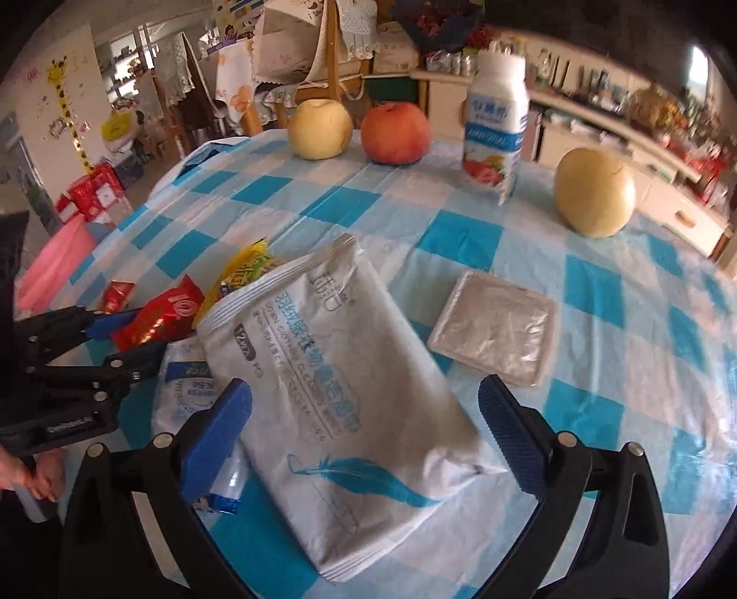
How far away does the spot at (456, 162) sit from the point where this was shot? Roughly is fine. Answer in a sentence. Measured from the camera, the spot at (456, 162) is 28 cm away.
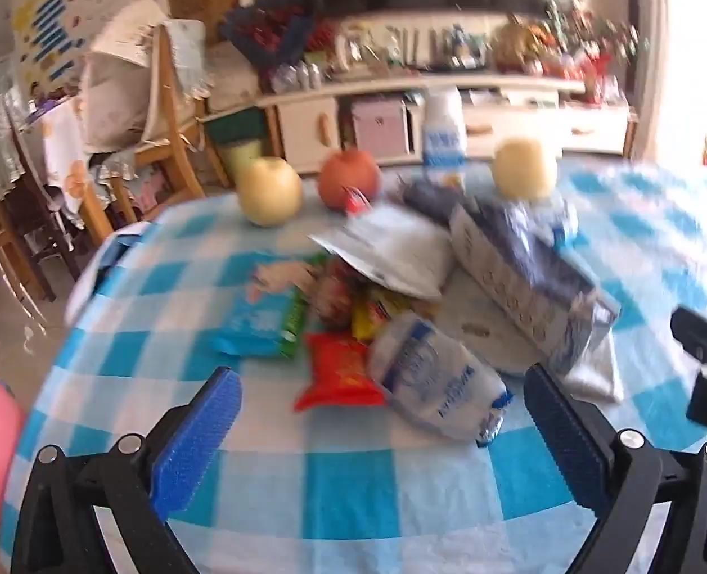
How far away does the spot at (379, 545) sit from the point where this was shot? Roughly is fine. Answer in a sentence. Measured from the camera, the spot at (379, 545) is 14 cm away.
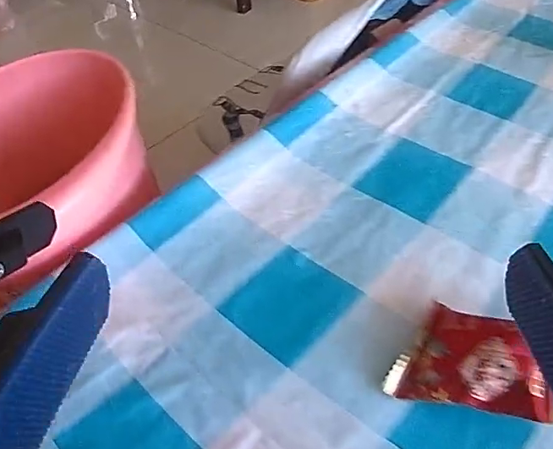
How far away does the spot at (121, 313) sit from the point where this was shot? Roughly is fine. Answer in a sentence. Measured from the camera, the spot at (121, 313) is 28 cm away.
